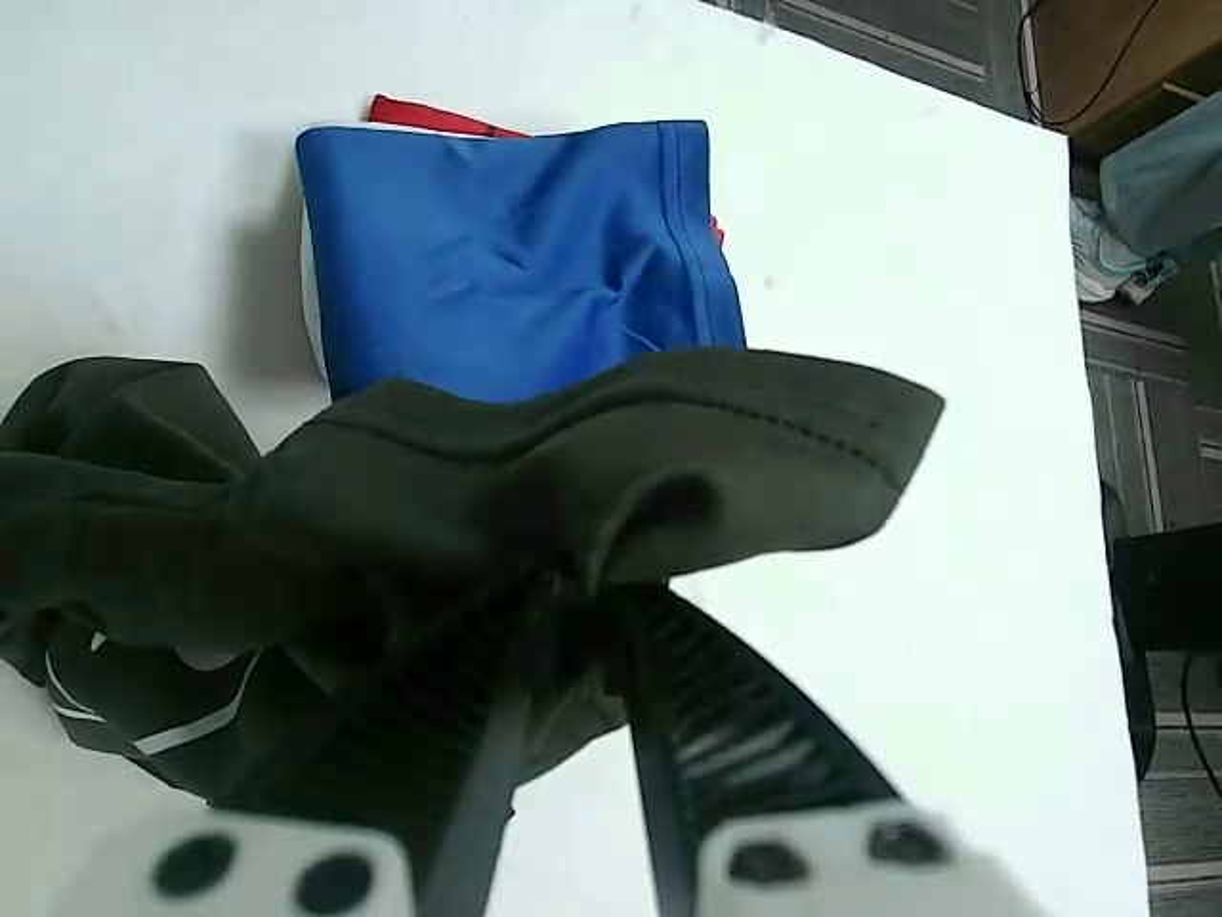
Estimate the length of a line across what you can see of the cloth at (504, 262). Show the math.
Actual size: about 15.0 cm
Edges: (313, 264), (723, 260)
Size in the image = sqrt((723 - 313)^2 + (264 - 260)^2) = 410 px
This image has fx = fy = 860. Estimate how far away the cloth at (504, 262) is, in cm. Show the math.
Depth = focal length * actual size / size in the image = 860 * 15.0 / 410 = 31.5 cm
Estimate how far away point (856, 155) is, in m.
0.473
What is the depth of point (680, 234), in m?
0.336
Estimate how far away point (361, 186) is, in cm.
30.0
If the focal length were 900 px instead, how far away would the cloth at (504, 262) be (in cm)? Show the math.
Depth = focal length * actual size / size in the image = 900 * 15.0 / 410 = 32.9 cm
